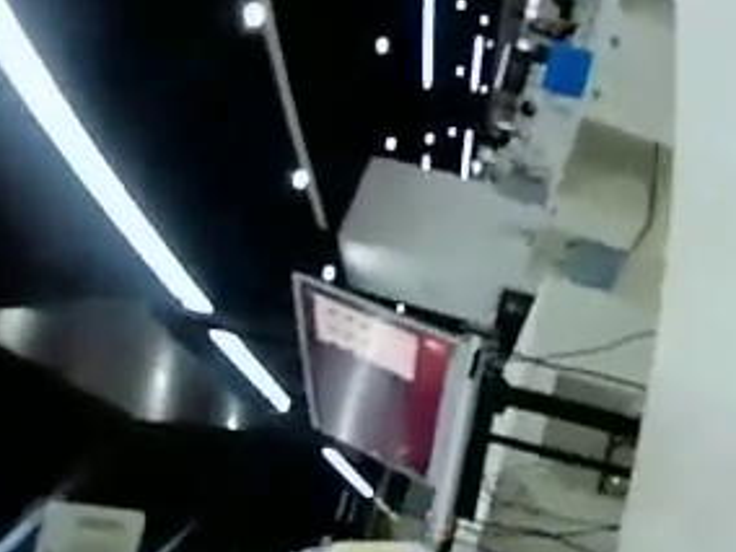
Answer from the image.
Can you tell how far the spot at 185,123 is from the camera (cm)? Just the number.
294.3
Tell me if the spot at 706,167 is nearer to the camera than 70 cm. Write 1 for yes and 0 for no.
1
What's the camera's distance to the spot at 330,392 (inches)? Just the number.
32.0
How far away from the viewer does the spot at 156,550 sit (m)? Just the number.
3.280
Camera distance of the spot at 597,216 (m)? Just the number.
3.382
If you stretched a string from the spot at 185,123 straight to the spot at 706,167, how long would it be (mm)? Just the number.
2938
